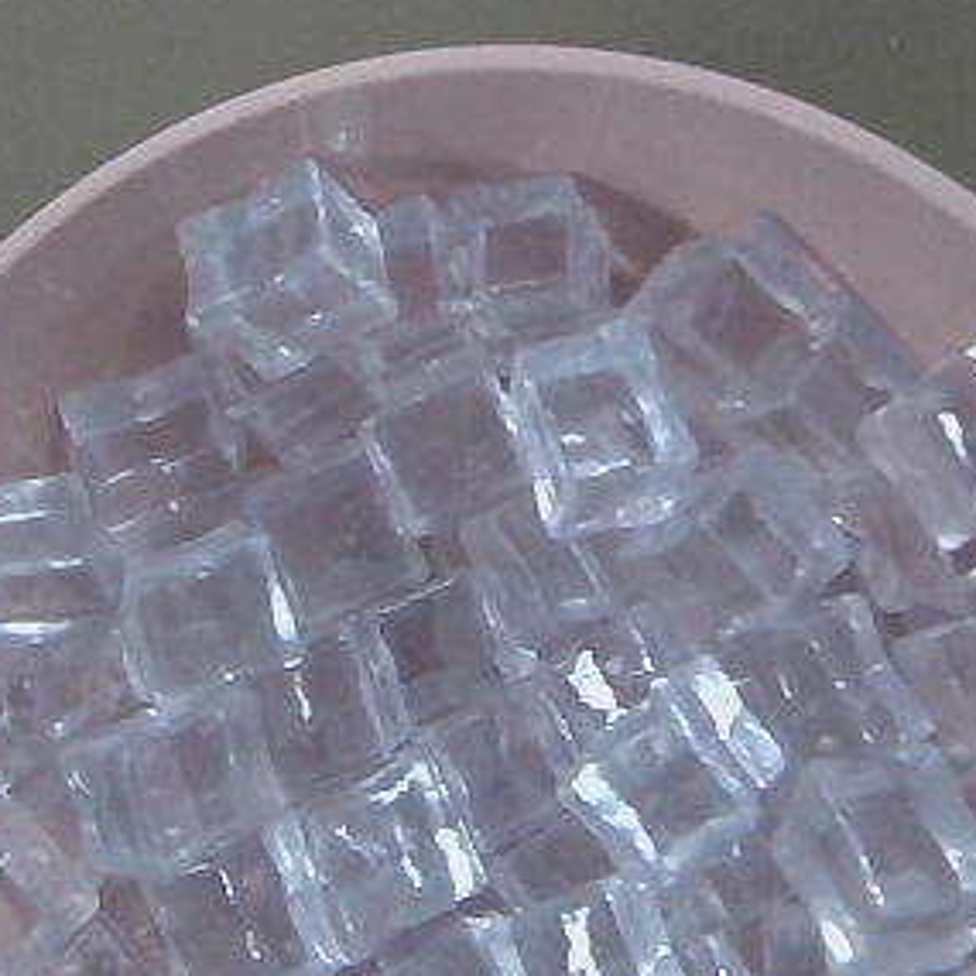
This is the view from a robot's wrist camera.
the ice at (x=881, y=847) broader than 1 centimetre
Yes.
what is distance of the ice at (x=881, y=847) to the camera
About 8.4 inches.
